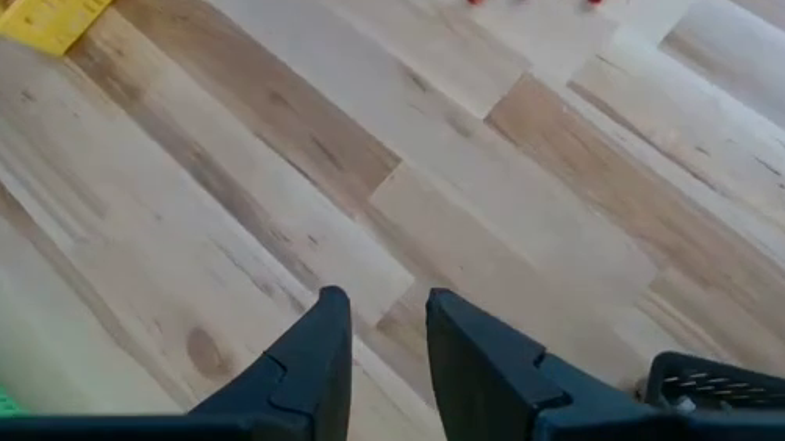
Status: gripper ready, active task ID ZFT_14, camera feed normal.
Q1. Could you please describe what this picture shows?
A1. Two dark gripper fingers reach over a wood-plank-patterned surface, with a black slotted basket at the lower right and yellow, red and green items partly visible at the edges.

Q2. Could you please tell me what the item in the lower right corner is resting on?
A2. The wood-patterned surface

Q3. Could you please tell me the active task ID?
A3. The active task ID is ZFT_14.

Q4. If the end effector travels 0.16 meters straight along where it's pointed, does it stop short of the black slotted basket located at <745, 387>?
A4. No.

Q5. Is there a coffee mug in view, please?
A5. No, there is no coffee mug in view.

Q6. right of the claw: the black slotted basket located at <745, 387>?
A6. Yes.

